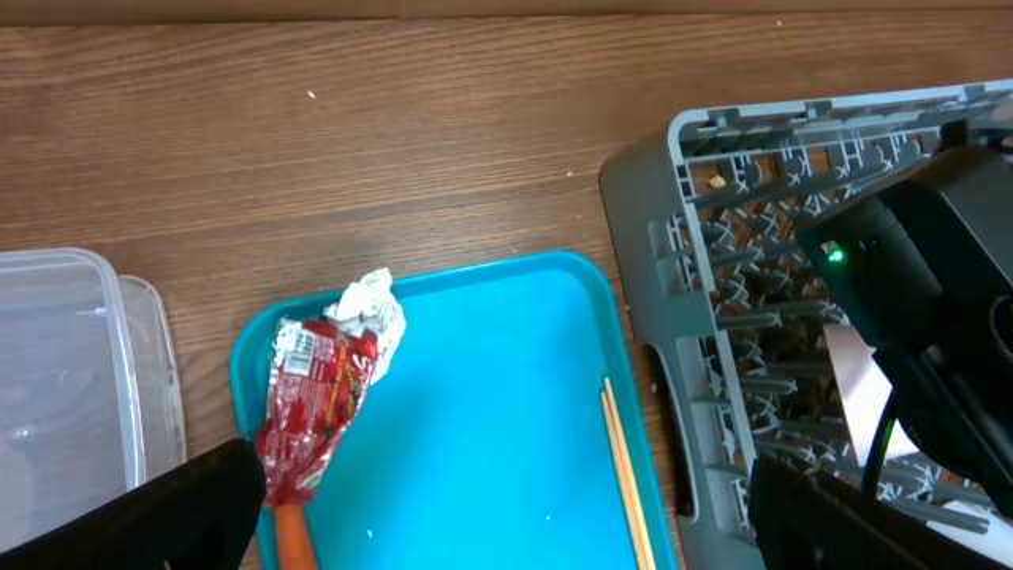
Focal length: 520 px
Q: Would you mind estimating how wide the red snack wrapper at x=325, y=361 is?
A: About 2.3 inches
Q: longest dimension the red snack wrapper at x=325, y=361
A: About 4.9 inches
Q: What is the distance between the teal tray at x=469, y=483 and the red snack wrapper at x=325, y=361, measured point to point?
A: About 5.9 inches
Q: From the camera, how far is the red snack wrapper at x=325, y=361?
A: About 14.1 inches
